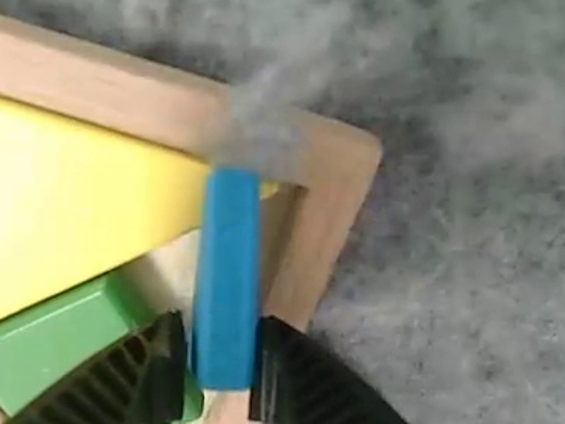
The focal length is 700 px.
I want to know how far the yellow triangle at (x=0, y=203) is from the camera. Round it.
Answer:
Close to 5 inches.
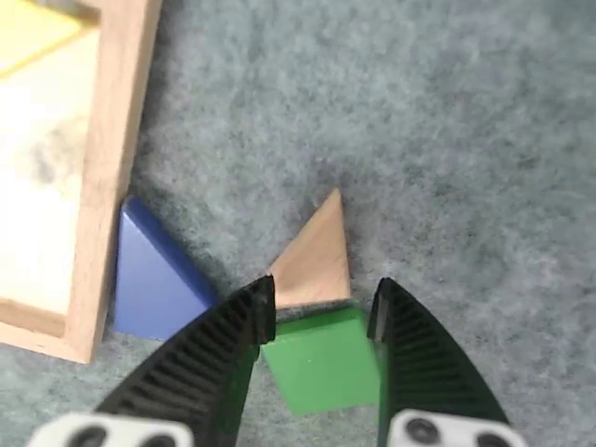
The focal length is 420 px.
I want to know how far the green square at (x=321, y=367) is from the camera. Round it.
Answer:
Close to 6 inches.
